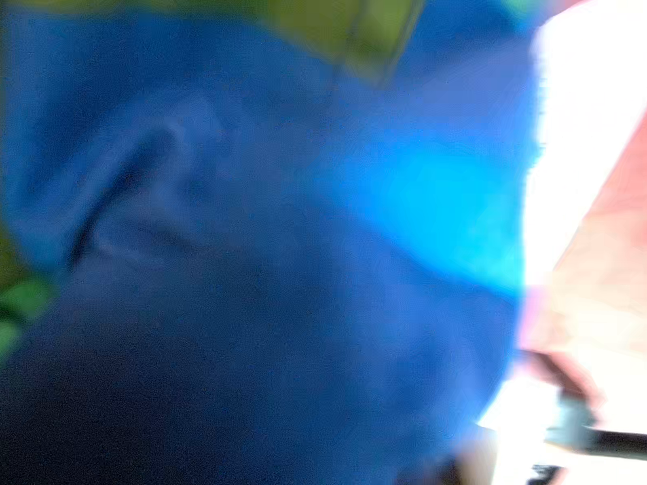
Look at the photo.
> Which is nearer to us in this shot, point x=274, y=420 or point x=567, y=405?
point x=274, y=420
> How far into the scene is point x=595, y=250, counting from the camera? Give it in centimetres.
47.7 centimetres
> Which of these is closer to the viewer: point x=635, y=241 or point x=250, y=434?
point x=250, y=434
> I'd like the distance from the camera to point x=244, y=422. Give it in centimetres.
7.3 centimetres
